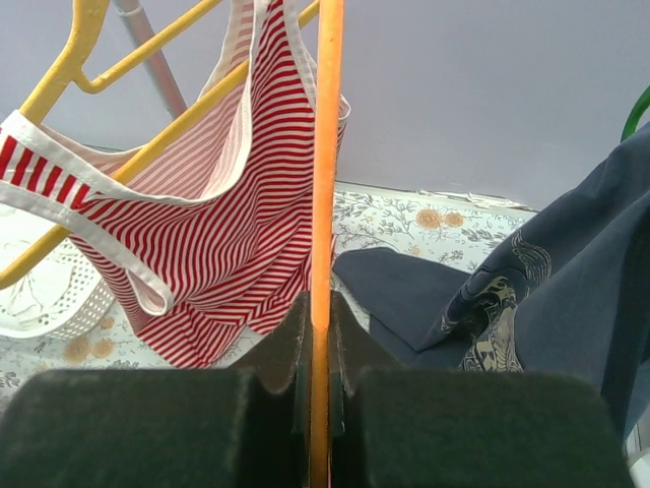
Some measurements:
[request] Which lies at the greater depth: the spot at pixel x=386, y=116 or the spot at pixel x=464, y=40?
[reply] the spot at pixel x=386, y=116
[request] Which lies at the greater depth: the spot at pixel x=235, y=126 or the spot at pixel x=372, y=240?
[reply] the spot at pixel x=372, y=240
[request] Which lies at the greater depth: the spot at pixel x=535, y=257 or the spot at pixel x=454, y=314?
[reply] the spot at pixel x=454, y=314
